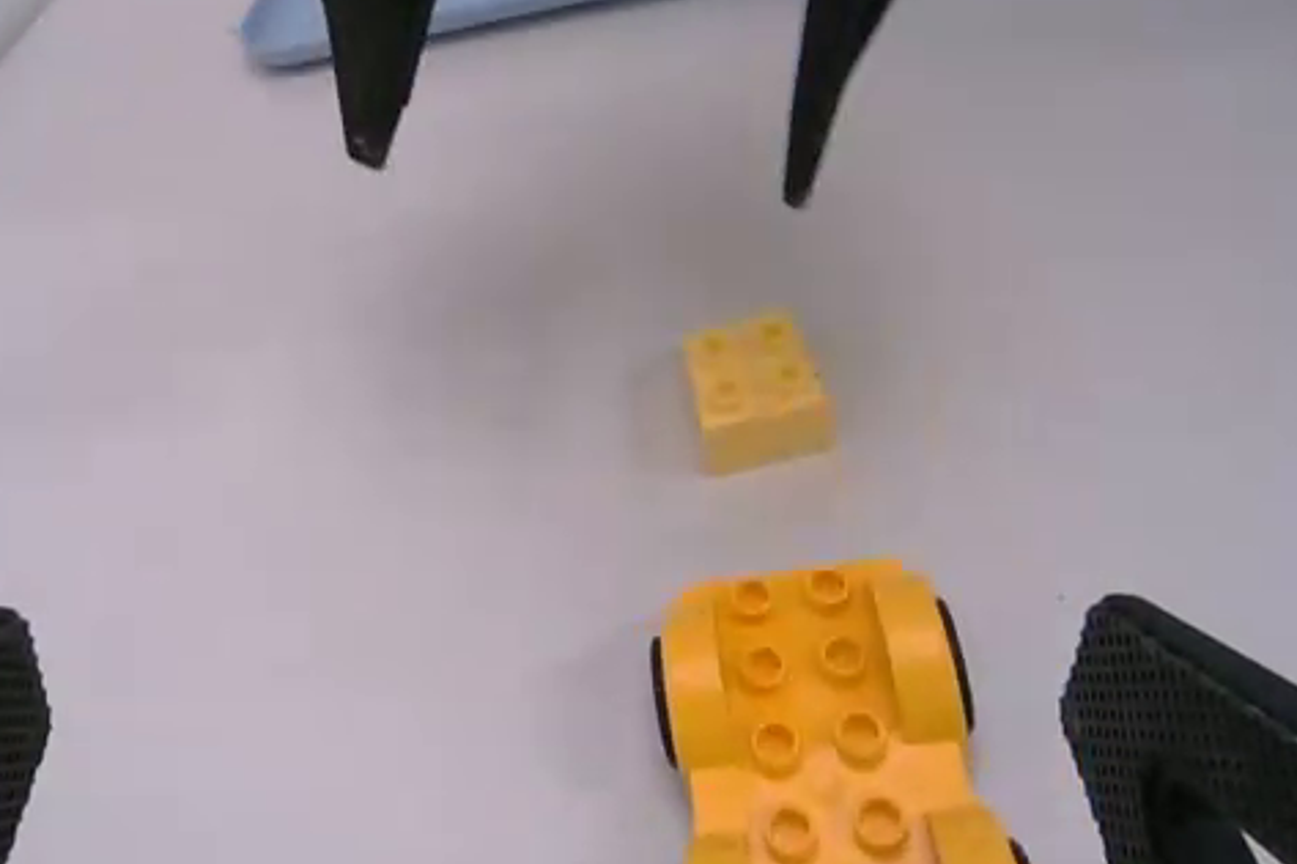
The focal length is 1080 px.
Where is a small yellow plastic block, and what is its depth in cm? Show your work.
Position in the image: (763, 412)
Edge pixels: (740, 325), (773, 458)
Size in pixels = √((773 − 740)² + (458 − 325)²) = 137 px
True size ≈ 3.7 cm
Distance from the camera = focal length × true size / size in pixels = 1080 × 3.7 / 137 = 29.2 cm
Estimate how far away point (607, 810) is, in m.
0.23
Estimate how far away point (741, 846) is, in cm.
19.1
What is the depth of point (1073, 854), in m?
0.20
